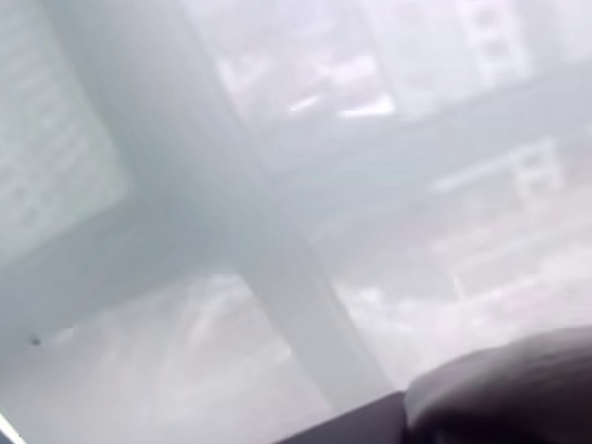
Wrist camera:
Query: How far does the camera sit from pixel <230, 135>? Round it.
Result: Close to 66 cm.
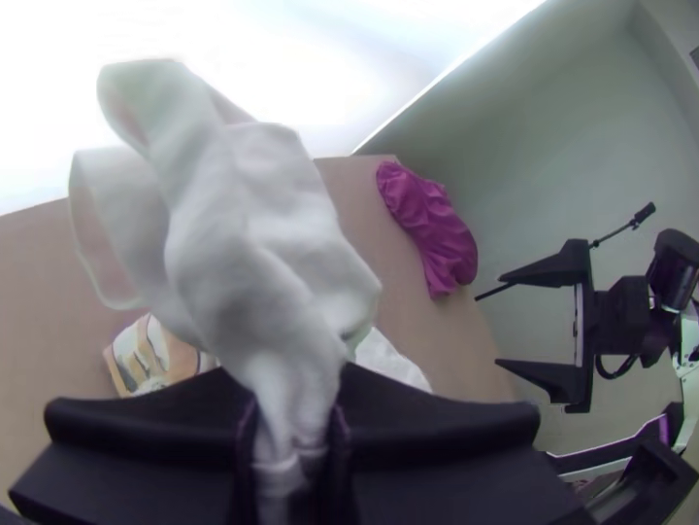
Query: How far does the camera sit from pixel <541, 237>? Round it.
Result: Close to 160 cm.
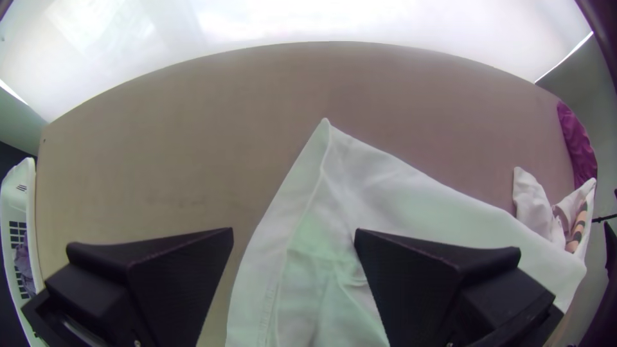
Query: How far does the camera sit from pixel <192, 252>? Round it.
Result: Close to 7 cm.
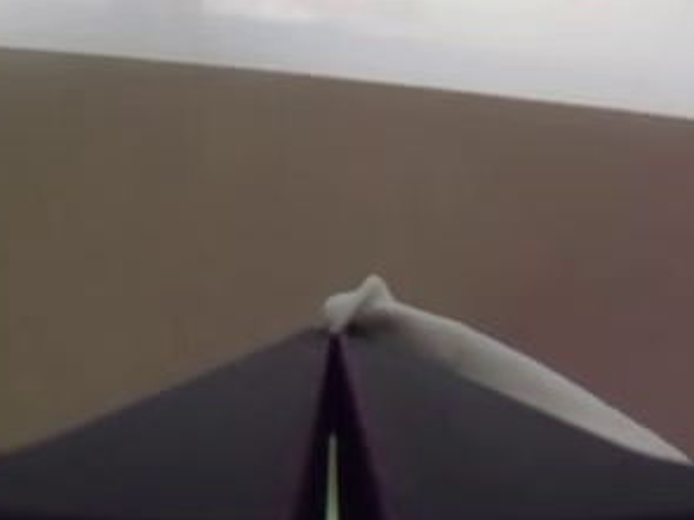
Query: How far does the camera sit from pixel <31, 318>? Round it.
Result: Close to 38 cm.
